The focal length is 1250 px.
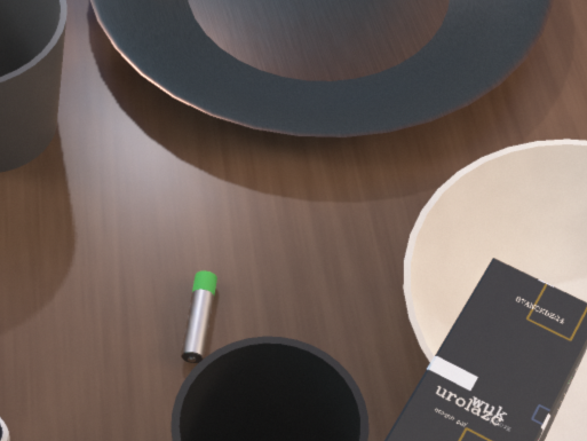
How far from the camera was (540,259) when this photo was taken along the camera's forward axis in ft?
1.971

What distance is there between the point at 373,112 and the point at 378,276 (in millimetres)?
89

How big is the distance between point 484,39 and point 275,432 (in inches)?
10.15

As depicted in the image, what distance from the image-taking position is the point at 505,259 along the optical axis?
59.6 cm

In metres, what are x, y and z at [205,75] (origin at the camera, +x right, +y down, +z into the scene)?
(-0.046, -0.076, 0.651)

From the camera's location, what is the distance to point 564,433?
544 millimetres

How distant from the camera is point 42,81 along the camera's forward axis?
58.1cm

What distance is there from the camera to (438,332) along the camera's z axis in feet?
1.815

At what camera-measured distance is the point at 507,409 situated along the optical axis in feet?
1.203

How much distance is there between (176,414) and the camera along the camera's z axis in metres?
0.452

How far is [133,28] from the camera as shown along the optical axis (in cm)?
66.1

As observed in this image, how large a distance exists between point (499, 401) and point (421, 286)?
187 millimetres

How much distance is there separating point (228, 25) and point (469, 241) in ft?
0.631

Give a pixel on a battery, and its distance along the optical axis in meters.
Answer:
(199, 317), 0.569 meters

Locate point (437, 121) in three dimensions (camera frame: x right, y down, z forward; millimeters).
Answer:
(75, -51, 655)
